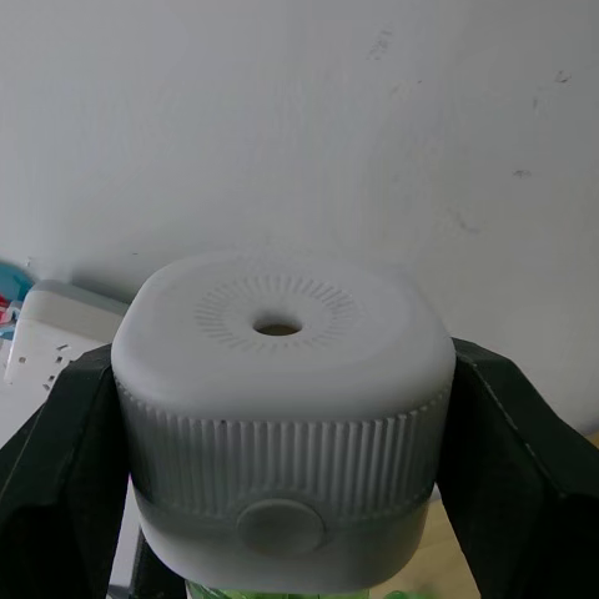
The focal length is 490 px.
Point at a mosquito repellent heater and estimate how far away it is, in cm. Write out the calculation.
Pixel: (283, 381)
Edge pixels: (125, 415), (442, 432)
Span in the image = √((442 − 125)² + (432 − 415)²) = 317 px
Actual span ≈ 4.8 cm
Depth = focal length × actual span ÷ span in the image = 490 × 4.8 ÷ 317 = 7.4 cm
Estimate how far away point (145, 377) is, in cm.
7.0
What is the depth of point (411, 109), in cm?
21.1
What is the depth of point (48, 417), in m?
0.068
